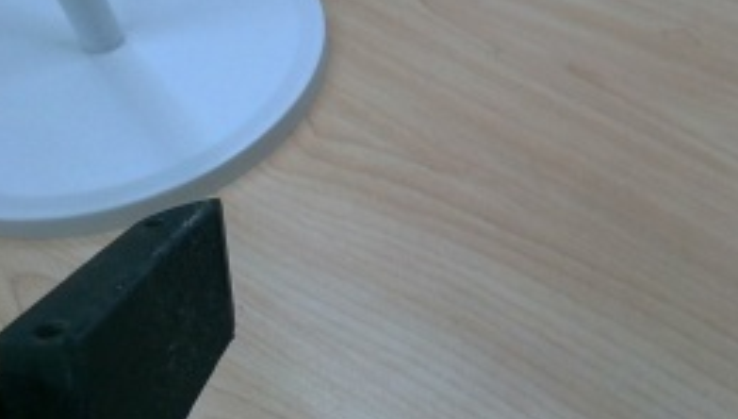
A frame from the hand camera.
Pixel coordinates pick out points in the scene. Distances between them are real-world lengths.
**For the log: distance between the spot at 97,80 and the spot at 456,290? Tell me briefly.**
7.4 inches

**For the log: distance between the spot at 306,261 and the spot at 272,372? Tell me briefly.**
1.7 inches

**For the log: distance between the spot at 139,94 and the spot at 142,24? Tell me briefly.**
2.0 inches

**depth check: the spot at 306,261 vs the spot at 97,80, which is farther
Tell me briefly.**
The farther one is the spot at 97,80.

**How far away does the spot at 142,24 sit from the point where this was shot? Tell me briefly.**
It's 12.3 inches away.

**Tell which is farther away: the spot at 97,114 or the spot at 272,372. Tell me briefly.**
The spot at 97,114 is further away.

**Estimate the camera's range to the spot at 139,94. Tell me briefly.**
Depth: 11.2 inches.

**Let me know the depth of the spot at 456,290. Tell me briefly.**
Estimated at 8.9 inches.

